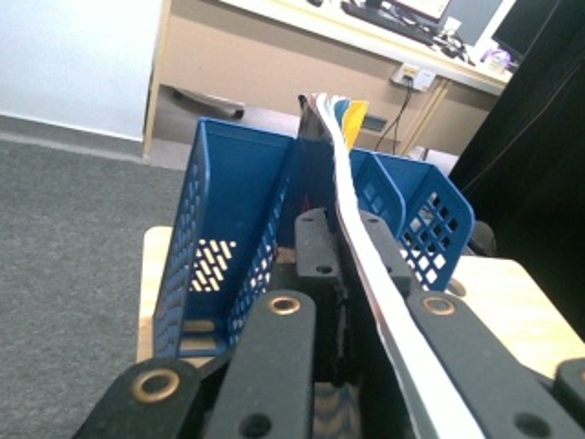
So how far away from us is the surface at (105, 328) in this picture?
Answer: ~106.6 centimeters
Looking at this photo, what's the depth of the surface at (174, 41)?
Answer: ~140.6 centimeters
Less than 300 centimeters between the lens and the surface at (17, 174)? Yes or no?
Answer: yes
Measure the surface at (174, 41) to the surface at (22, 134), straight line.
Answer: ~67.2 centimeters
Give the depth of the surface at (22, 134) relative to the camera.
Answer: ~148.2 centimeters
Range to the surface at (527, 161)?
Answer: ~165.2 centimeters
